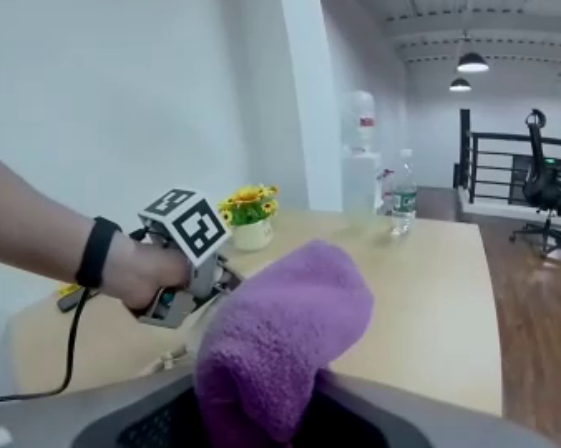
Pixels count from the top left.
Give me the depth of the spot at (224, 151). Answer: The camera sees the spot at (224, 151) at a depth of 1174 millimetres.
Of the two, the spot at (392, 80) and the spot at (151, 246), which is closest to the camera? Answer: Of the spot at (392, 80) and the spot at (151, 246), the camera is closer to the spot at (151, 246).
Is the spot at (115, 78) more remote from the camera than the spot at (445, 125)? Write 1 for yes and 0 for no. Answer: 0
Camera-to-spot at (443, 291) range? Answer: The camera sees the spot at (443, 291) at a depth of 427 millimetres.
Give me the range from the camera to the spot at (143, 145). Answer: The camera sees the spot at (143, 145) at a depth of 830 millimetres.
